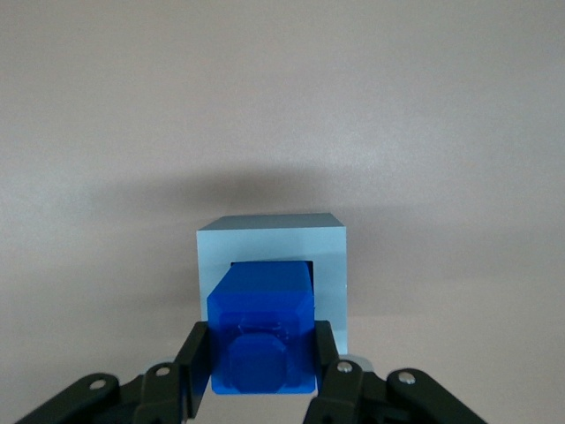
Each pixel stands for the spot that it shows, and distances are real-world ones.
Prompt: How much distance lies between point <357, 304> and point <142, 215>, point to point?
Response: Looks like 196 millimetres.

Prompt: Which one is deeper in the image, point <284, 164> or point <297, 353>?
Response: That would be point <284, 164>.

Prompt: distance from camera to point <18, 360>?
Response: 297 millimetres or so.

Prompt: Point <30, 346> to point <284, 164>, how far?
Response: Best guess: 273 millimetres.

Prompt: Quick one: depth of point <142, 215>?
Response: Point <142, 215> sits about 284 millimetres away.

